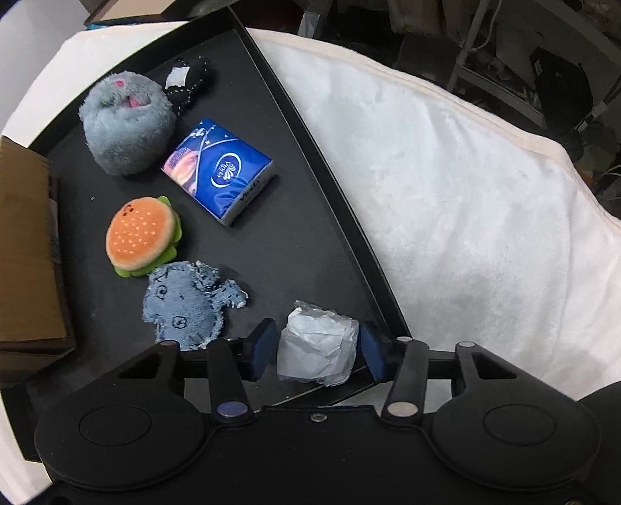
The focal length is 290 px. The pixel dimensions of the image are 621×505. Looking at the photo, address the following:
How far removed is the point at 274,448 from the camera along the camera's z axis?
4.5 cm

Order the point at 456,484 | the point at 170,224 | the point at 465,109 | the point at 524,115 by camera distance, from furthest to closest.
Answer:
1. the point at 524,115
2. the point at 465,109
3. the point at 170,224
4. the point at 456,484

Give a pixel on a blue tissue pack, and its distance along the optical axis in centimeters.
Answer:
[221,171], 17.7 centimeters

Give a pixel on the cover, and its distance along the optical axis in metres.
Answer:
(466,194), 0.182 metres

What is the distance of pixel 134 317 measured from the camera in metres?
0.183

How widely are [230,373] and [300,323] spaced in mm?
83

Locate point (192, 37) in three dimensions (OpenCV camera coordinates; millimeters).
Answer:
(-133, -231, 220)

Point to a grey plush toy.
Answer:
[126,124]

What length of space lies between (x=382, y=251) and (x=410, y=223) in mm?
27

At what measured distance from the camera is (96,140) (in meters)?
0.150

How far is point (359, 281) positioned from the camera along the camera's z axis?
182 millimetres

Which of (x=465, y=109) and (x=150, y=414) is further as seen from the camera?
(x=465, y=109)

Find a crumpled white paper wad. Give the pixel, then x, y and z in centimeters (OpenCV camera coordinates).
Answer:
(316, 348), at (-0.1, 4.9, 14.9)

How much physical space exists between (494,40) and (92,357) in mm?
811

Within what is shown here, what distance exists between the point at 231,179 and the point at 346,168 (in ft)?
0.256

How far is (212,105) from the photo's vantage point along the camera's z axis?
21.4 centimetres

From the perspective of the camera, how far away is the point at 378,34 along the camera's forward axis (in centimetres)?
47.6

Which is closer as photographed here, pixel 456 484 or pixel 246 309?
pixel 456 484

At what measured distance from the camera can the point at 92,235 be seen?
20.0 cm

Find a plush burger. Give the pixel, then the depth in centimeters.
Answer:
[142, 235], 16.3 centimeters

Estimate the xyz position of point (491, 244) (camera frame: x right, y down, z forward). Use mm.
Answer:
(119, -7, 173)

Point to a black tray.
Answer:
(311, 163)

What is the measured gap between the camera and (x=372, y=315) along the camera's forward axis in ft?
0.578
